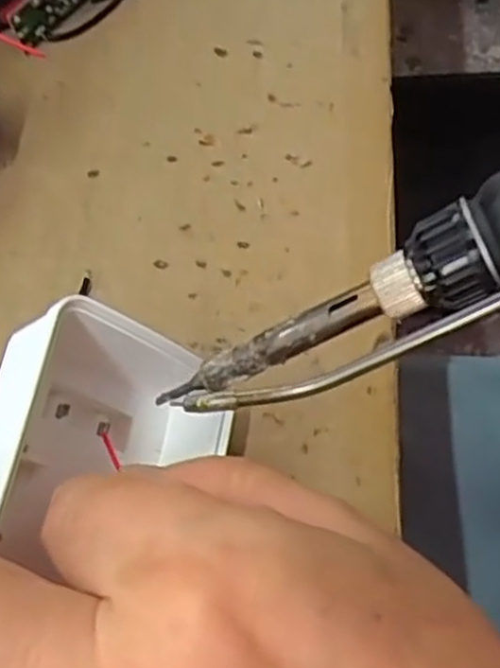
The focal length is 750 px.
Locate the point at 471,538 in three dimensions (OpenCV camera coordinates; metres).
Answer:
(0.112, 0.103, 0.370)

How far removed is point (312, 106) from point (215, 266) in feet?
0.227

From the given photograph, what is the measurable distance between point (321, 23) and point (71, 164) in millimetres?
103

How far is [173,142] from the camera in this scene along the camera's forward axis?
25.9 cm

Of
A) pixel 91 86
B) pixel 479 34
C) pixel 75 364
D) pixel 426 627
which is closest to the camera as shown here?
pixel 426 627

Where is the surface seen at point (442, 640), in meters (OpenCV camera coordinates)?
(0.032, 0.050, 0.120)

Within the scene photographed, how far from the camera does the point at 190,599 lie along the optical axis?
10.7 centimetres

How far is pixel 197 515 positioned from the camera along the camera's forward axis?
120mm

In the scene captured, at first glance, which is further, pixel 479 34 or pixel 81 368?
pixel 479 34

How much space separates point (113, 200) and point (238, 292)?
56 millimetres

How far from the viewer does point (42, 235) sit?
248 mm

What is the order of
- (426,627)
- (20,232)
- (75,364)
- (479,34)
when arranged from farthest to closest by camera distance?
(479,34), (20,232), (75,364), (426,627)

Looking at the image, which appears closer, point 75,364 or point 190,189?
point 75,364

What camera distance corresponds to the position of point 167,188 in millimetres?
252

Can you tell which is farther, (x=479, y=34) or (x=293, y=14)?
(x=479, y=34)

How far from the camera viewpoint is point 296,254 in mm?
233

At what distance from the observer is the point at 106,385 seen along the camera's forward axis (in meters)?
0.198

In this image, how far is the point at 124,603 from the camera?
0.112 m

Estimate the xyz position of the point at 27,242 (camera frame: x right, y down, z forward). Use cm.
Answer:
(-7.1, -2.9, 24.7)

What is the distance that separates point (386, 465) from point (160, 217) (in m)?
0.108

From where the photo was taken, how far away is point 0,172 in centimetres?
26.1
